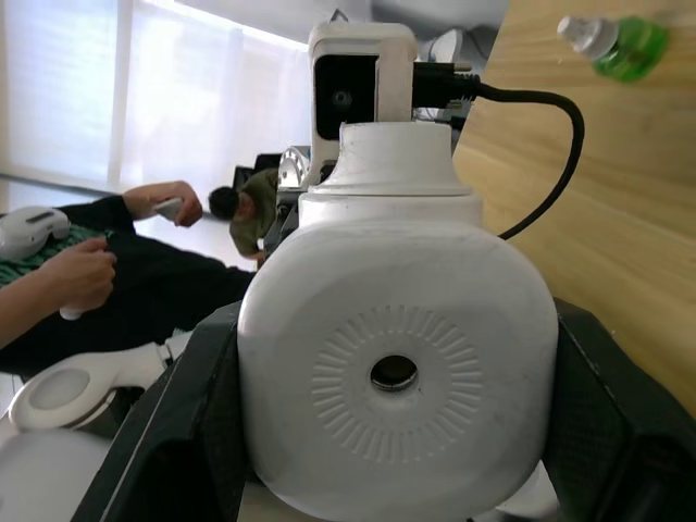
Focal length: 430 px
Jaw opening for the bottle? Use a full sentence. The physical width of the bottle comes out to 4.4 centimetres.
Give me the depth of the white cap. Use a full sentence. The white cap appears at a camera distance of 32.9 centimetres.
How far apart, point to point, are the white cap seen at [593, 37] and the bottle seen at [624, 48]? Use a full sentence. The vector from the white cap seen at [593, 37] to the bottle seen at [624, 48] has a length of 2.7 centimetres.
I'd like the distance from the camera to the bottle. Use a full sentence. Along the camera's viewing axis, the bottle is 33.0 centimetres out.
